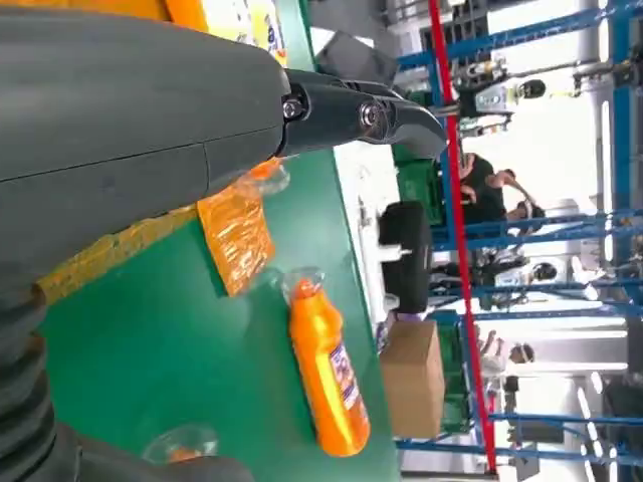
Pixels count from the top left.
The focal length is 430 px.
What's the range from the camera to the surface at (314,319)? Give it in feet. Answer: 2 ft.
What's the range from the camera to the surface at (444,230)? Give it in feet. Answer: 9 ft.
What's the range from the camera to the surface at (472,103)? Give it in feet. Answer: 13 ft.
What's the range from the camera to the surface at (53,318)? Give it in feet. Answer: 1 ft.
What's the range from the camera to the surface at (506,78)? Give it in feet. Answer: 12 ft.
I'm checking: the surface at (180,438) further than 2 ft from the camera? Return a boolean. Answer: False
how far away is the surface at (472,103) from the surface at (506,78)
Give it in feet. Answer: 1 ft.
